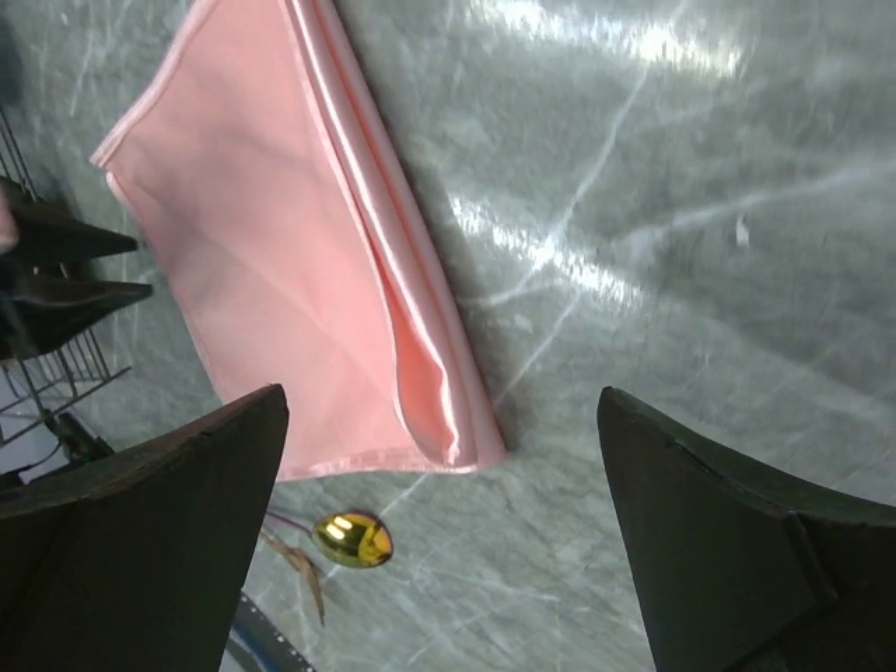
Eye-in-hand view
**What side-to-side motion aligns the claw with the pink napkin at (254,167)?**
Should be 4.1 inches to the left.

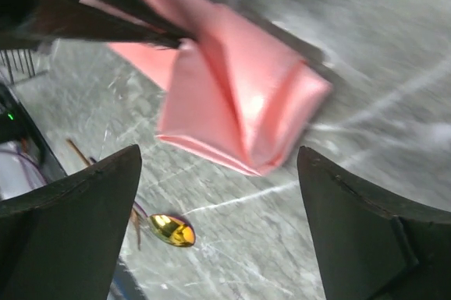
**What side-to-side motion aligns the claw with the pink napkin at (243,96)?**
Should be 0.5 inches to the right.

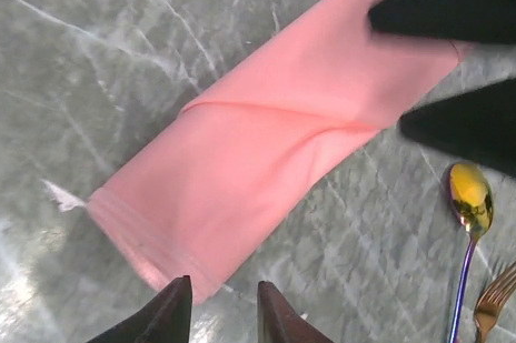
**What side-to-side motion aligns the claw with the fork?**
Should be 7.6 inches to the right.

